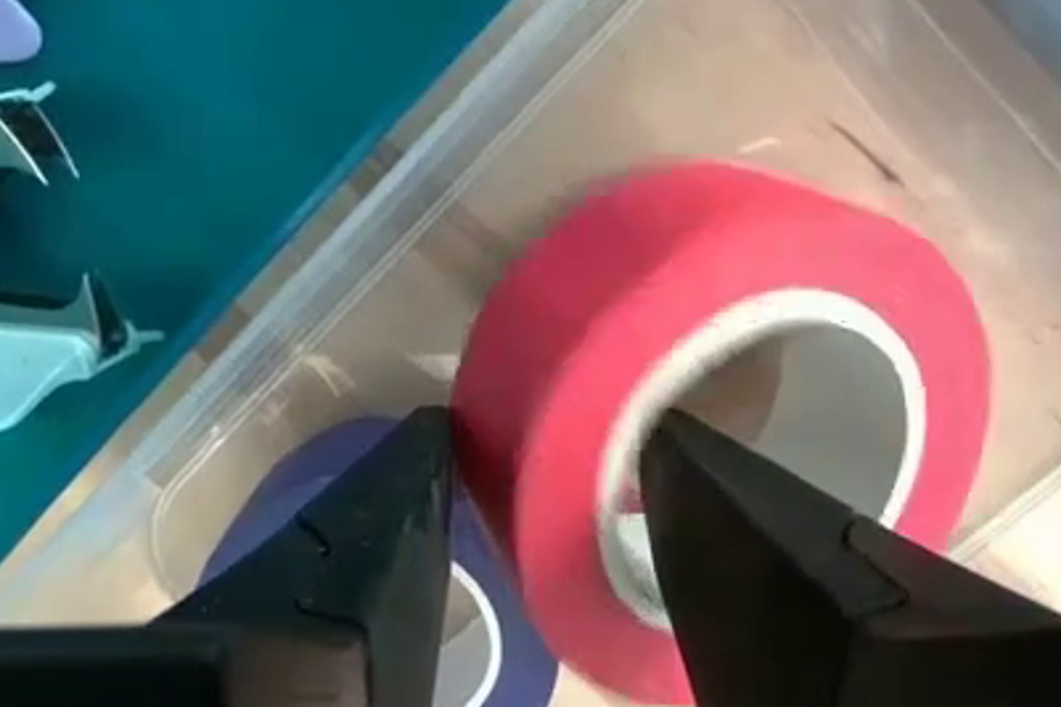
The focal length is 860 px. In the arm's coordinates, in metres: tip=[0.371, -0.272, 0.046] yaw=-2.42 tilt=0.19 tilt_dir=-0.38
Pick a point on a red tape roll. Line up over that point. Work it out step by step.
Red tape roll: at (752, 319)
Spot straight below the gripper: (559, 435)
Offset right in the image ≈ 0.021 m
Offset up in the image ≈ 0.018 m
Image right, in the arm's axes = (cos(yaw), sin(yaw)) = (cos(-2.42), sin(-2.42)) = (-0.751, -0.661)
Image up, in the arm's axes = (-sin(yaw), cos(yaw)) = (0.661, -0.751)
Move = offset right × image right + offset up × image up = 0.021 × (-0.751, -0.661) + 0.018 × (0.661, -0.751) = (-0.004, -0.027) m
Goal = tip + move = (0.371, -0.272) + (-0.004, -0.027) = (0.367, -0.299) m
Length of the move = √((-0.004)² + (-0.027)²) = 0.027 m
Already lined up (within 0.02 m)? 0.027 ≥ 0.02, so no
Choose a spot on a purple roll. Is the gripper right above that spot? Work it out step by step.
Purple roll: at (472, 650)
Spot straight below the gripper: (559, 435)
Offset right in the image ≈ -0.013 m
Offset up in the image ≈ -0.047 m
Image right, in the arm's axes = (cos(yaw), sin(yaw)) = (cos(-2.42), sin(-2.42)) = (-0.751, -0.661)
Image up, in the arm's axes = (-sin(yaw), cos(yaw)) = (0.661, -0.751)
Move = offset right × image right + offset up × image up = -0.013 × (-0.751, -0.661) + (-0.047) × (0.661, -0.751) = (-0.021, 0.044) m
Goal = tip + move = (0.371, -0.272) + (-0.021, 0.044) = (0.350, -0.228) m
Length of the move = √((-0.021)² + 0.044²) = 0.049 m
Lined up (within 0.02 m)? 0.049 ≥ 0.02, so no
